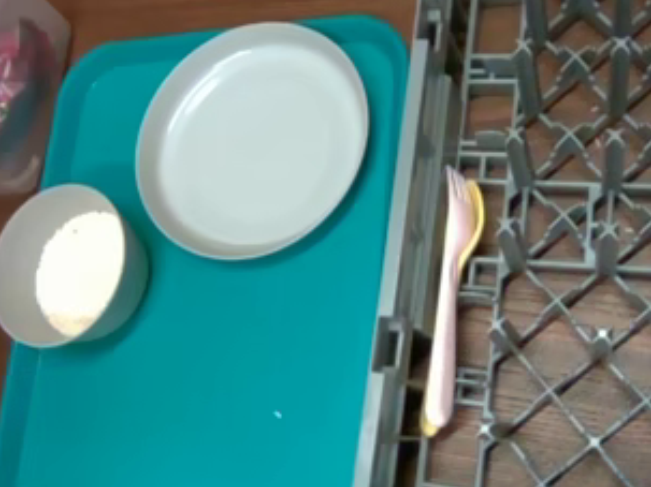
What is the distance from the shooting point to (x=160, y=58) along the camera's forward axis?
0.59 metres

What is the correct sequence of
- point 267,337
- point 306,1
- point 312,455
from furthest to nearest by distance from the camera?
point 306,1 → point 267,337 → point 312,455

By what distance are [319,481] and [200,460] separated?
89 mm

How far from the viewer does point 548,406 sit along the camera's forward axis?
406mm

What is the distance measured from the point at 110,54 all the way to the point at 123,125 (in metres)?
0.06

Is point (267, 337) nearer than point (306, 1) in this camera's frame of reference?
Yes

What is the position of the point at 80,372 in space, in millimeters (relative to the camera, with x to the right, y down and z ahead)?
(-184, 98, 540)

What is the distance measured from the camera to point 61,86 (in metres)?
0.61

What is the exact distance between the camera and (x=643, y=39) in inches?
17.57

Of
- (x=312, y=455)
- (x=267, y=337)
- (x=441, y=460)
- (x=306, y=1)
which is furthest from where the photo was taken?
(x=306, y=1)

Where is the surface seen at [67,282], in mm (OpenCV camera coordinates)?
(-196, 30, 552)

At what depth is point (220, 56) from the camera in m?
0.56

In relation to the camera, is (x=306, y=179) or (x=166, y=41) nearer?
(x=306, y=179)

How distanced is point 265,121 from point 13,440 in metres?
0.31

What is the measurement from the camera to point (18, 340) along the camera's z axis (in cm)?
51.3

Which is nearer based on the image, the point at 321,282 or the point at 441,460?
the point at 441,460

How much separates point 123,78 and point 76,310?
20.0cm

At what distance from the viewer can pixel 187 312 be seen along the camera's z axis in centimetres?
52.0

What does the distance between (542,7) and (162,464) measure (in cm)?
40.0

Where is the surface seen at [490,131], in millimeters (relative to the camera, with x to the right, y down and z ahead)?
(109, -73, 453)

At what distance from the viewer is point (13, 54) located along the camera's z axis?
594 mm

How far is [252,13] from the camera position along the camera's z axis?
1.900 ft

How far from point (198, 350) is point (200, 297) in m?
0.04
